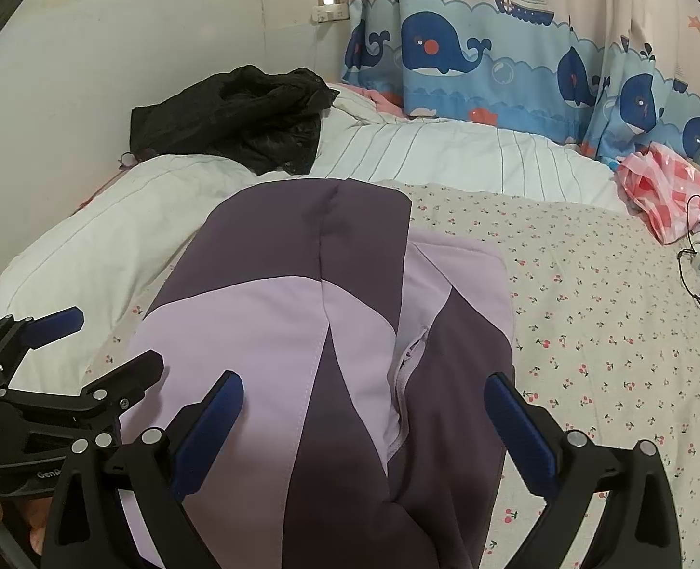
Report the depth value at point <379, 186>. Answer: 23.6 cm
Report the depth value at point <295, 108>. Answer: 63.8 cm
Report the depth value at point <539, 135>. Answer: 71.1 cm
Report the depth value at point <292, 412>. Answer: 13.6 cm
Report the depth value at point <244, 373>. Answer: 14.4 cm
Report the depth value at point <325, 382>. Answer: 14.9 cm
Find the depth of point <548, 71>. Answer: 61.3 cm
